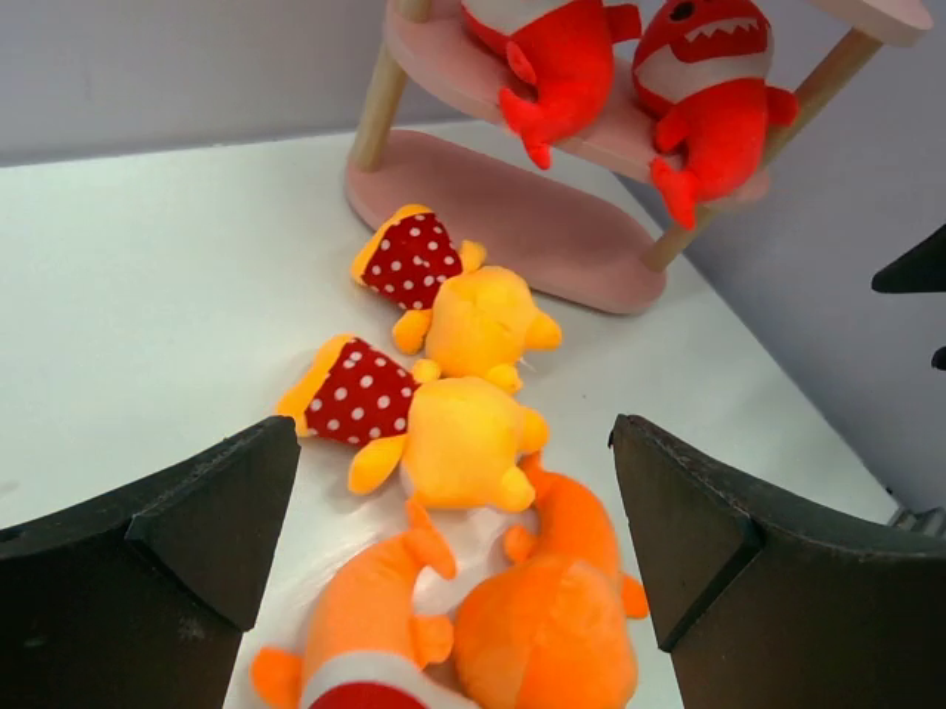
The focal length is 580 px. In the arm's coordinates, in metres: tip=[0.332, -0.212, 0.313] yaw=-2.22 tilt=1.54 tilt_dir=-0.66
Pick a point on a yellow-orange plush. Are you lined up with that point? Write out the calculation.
Yellow-orange plush: at (475, 313)
Spot straight below the gripper: (314, 634)
Gap right in the image ≈ 0.087 m
Gap up in the image ≈ 0.246 m
Image right, in the arm's axes = (cos(yaw), sin(yaw)) = (cos(-2.22), sin(-2.22)) = (-0.605, -0.797)
Image up, in the arm's axes = (-sin(yaw), cos(yaw)) = (0.797, -0.605)
Move = gap right · image right + gap up · image up = 0.087 · (-0.605, -0.797) + 0.246 · (0.797, -0.605) = (0.143, -0.218) m
New position = tip + move = (0.332, -0.212) + (0.143, -0.218) = (0.475, -0.430) m
Length of the move = √(0.143² + (-0.218)²) = 0.261 m
Lined up (within 0.02 m)? 0.261 ≥ 0.02, so no
